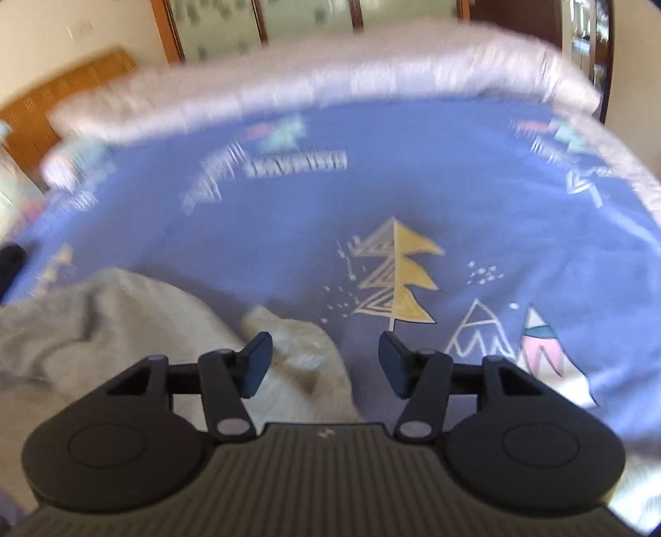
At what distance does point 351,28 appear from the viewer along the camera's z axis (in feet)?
4.884

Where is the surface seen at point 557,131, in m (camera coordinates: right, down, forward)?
(0.387, -0.222, 0.366)

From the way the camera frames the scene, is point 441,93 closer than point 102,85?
Yes

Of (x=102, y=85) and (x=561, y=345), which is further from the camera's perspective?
(x=102, y=85)

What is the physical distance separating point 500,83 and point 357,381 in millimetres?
714

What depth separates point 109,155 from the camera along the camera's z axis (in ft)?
2.582

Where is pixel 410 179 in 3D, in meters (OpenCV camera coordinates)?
(0.098, -0.099, 0.334)

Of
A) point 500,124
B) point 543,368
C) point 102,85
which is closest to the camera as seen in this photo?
point 543,368

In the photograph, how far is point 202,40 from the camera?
157.5 cm

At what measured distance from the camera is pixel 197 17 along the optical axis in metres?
1.442

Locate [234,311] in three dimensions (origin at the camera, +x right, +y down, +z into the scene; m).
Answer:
(-0.074, 0.037, 0.242)

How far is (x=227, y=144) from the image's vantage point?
0.536m

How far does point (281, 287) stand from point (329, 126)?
0.360 metres

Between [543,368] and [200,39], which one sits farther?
[200,39]

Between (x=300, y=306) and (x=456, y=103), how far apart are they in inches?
20.13

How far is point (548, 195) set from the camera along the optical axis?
0.871 ft

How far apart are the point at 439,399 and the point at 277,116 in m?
0.653

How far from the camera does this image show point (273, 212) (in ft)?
1.102

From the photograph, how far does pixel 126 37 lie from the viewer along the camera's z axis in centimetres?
118.2

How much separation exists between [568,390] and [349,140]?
42.2cm

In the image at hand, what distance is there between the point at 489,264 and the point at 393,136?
27.9 cm

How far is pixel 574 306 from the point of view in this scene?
0.172 meters

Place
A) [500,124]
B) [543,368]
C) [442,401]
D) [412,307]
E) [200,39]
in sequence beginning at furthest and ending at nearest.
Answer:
[200,39] > [500,124] > [412,307] > [543,368] > [442,401]
